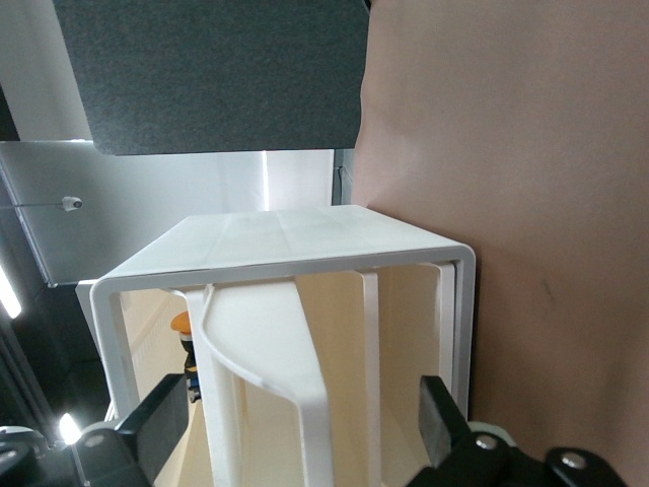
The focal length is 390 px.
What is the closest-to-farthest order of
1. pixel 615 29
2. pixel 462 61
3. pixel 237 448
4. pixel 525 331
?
pixel 615 29, pixel 525 331, pixel 237 448, pixel 462 61

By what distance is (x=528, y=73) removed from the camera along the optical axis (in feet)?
0.823

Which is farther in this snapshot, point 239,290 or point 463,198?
point 463,198

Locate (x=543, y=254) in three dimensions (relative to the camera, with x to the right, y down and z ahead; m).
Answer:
(0.137, 0.004, 0.248)

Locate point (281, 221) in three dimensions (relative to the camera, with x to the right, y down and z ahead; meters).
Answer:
(-0.058, -0.033, 0.491)

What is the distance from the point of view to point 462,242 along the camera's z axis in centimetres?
34.9

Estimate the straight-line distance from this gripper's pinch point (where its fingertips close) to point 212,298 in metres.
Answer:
0.137

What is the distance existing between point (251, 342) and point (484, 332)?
7.70 inches

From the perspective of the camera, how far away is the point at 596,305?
209 millimetres

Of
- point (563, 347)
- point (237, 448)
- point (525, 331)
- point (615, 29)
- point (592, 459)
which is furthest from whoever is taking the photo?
point (237, 448)

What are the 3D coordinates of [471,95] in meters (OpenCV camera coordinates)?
(0.117, -0.125, 0.320)

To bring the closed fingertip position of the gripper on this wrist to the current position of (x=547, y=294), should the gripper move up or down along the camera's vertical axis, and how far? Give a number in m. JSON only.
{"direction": "up", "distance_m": 0.033}

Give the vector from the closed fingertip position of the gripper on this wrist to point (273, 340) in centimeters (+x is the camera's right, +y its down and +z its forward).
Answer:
(-2.2, -0.8, 6.7)

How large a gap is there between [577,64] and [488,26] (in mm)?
103

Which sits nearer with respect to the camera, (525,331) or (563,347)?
(563,347)

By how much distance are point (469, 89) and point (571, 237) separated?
0.161m

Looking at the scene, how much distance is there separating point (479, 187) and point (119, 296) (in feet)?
0.953

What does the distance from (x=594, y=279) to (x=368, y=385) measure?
19.6 cm

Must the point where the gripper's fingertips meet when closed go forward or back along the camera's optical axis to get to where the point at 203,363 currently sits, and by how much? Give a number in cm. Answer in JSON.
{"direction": "forward", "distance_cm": 10.6}

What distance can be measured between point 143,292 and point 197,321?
0.094 metres

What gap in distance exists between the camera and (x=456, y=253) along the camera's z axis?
1.025ft

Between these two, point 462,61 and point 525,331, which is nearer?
point 525,331

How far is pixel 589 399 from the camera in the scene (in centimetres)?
21.7

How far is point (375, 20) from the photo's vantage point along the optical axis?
548mm

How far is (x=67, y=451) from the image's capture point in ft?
0.336

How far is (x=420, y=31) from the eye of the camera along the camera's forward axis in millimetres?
408

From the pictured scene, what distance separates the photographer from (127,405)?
0.292m
